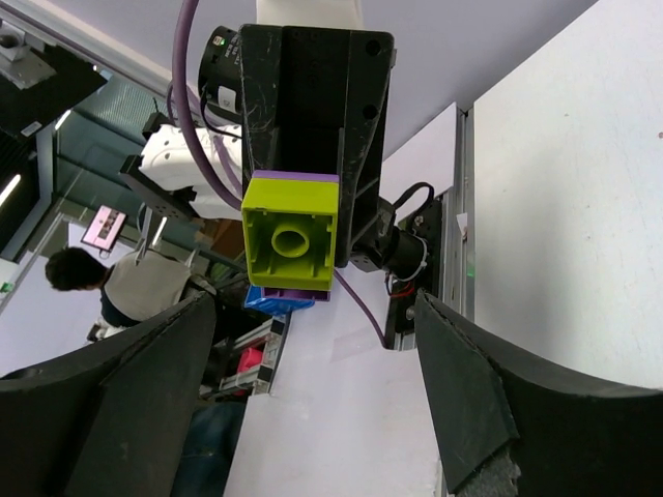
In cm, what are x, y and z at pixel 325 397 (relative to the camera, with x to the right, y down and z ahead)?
(-1.0, 22.9, 65.0)

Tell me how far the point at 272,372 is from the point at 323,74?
0.766 m

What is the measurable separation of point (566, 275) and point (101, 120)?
509.1 centimetres

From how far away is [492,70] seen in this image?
24.84 inches

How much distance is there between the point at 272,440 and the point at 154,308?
1578 millimetres

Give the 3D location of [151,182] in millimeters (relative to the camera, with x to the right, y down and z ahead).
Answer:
(-217, -87, 487)

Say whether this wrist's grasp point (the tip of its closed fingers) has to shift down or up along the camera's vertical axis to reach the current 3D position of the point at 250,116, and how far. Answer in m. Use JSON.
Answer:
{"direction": "up", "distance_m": 0.085}

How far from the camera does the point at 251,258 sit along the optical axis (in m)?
0.145

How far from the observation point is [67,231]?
11.126 ft

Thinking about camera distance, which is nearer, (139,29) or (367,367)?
(367,367)

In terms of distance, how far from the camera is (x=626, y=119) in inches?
15.33

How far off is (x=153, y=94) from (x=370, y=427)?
2.320ft

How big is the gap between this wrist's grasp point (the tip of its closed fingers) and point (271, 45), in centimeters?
13.6

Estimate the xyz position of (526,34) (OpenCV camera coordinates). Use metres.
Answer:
(0.280, -0.316, 0.576)

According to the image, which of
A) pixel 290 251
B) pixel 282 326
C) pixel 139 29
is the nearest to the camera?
pixel 290 251

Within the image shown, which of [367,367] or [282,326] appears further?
[282,326]

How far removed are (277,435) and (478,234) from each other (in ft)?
1.679

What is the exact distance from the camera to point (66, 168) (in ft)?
14.713

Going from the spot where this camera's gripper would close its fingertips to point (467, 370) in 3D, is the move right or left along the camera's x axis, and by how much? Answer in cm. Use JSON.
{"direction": "right", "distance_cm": 3.7}

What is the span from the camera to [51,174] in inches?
174.14

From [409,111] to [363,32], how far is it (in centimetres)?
55.8

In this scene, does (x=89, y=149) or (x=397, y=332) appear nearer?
(x=397, y=332)

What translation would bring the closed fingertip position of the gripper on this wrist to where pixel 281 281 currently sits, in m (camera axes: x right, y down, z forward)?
(-0.013, -0.007, 0.004)

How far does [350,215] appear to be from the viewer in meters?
0.185

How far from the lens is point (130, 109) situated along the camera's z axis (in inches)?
172.71

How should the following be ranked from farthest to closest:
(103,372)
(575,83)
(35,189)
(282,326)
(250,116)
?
(35,189)
(282,326)
(575,83)
(250,116)
(103,372)

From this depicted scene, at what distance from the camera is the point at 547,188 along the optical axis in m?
0.438
